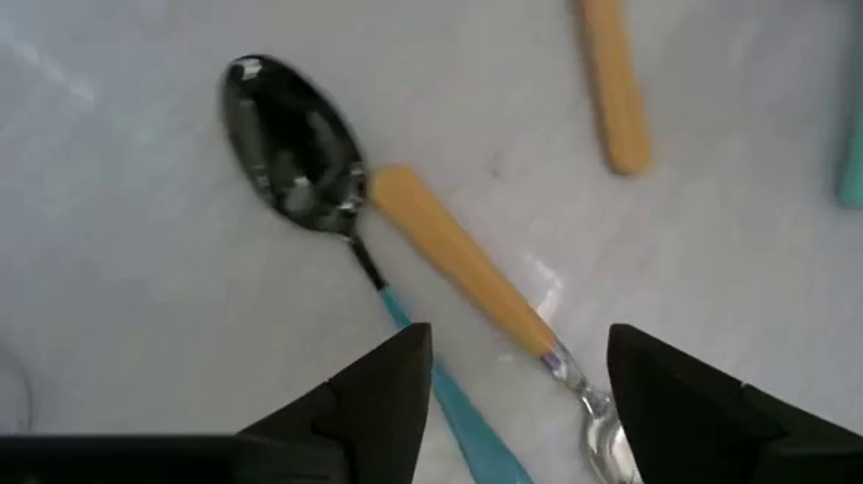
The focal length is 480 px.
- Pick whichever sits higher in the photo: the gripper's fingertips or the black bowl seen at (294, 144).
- In the photo, the black bowl seen at (294, 144) appears higher than the gripper's fingertips.
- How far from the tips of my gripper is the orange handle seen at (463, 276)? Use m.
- About 0.085m straight-line.
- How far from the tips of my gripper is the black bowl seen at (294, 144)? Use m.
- About 0.113m straight-line.
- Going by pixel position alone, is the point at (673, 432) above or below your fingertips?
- In the photo, the point at (673, 432) is below the fingertips.
